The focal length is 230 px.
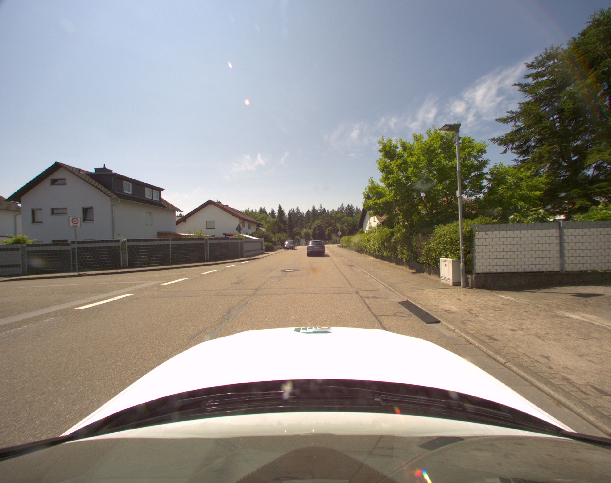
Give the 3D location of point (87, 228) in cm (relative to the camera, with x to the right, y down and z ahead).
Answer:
(-1912, -95, 1968)

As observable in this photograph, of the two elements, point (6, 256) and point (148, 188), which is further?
point (148, 188)

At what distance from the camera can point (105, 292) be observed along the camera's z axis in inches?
280

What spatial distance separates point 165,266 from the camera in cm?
1472

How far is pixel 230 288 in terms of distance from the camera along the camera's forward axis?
7357mm

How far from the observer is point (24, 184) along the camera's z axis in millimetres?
19221

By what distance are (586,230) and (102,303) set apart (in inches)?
532

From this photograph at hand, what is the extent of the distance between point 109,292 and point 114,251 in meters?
10.5

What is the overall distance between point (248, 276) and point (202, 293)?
3342mm

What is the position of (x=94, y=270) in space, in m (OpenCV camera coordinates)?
(-12.77, 1.77, 13.59)

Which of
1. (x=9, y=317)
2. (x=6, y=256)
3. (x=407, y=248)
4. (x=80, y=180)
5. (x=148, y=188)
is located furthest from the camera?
(x=148, y=188)

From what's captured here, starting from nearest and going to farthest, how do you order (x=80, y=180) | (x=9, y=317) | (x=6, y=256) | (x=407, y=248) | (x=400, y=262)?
(x=9, y=317) → (x=407, y=248) → (x=400, y=262) → (x=6, y=256) → (x=80, y=180)

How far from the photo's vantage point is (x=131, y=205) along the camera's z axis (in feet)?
72.0

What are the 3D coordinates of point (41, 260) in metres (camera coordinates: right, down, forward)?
(-16.62, 1.23, 14.14)

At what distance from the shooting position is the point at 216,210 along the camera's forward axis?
121 ft

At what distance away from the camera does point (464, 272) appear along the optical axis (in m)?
6.78

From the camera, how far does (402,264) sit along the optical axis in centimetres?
1228

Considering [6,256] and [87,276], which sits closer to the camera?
[87,276]

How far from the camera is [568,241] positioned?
6.69 metres

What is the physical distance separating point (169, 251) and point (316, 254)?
40.7ft

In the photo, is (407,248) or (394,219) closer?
(407,248)

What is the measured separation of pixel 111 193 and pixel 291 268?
59.9ft

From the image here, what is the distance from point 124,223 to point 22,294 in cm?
1655
